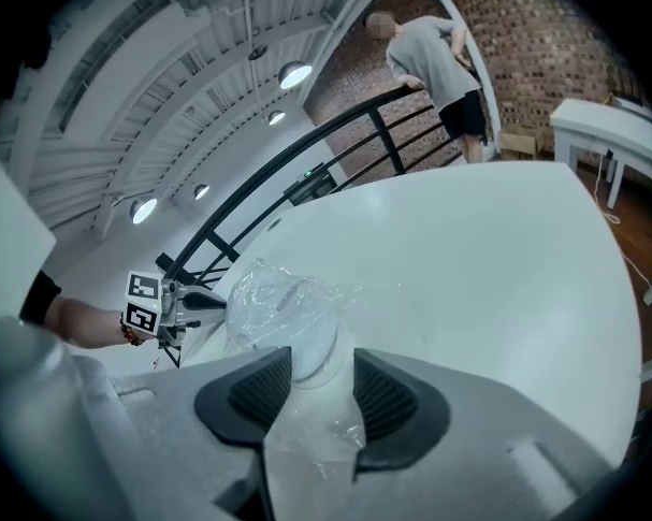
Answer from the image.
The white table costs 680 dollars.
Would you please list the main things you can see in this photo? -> I can see a white table, clear plastic wrapping, grippers, a black railing, ceiling lights, a brick wall and a person standing in the background.
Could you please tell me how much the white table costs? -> 680 dollars
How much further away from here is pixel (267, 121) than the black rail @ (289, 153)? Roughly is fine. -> It's 3.05 m deeper.
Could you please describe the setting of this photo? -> It is an indoor space with a white table beside a black railing, with a brick wall in the background.
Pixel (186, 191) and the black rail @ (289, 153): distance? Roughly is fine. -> Roughly 5.29 m in a straight line.
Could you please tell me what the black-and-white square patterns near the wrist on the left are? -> Printed fiducial markers
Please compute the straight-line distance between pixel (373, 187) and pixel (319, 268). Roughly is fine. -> I'd say 0.21 m.
